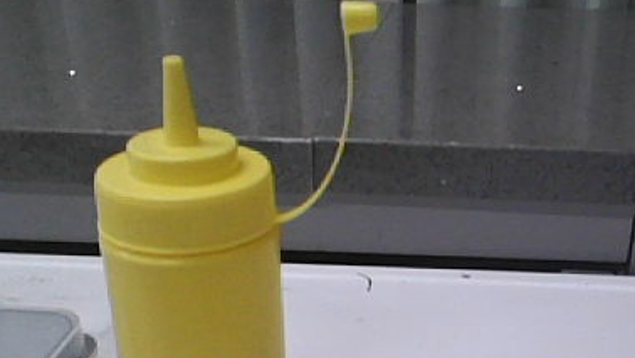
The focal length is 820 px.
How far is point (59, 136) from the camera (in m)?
0.567
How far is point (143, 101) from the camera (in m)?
0.641
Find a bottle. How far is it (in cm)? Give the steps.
Position in the image: (188, 229)
Edges: (115, 324), (282, 303)
Size in the image = √((282 − 115)² + (324 − 303)²) = 168 px
True size ≈ 6.0 cm
Distance from the camera = focal length × true size / size in the image = 820 × 6.0 / 168 = 29.3 cm
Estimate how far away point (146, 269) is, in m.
0.282
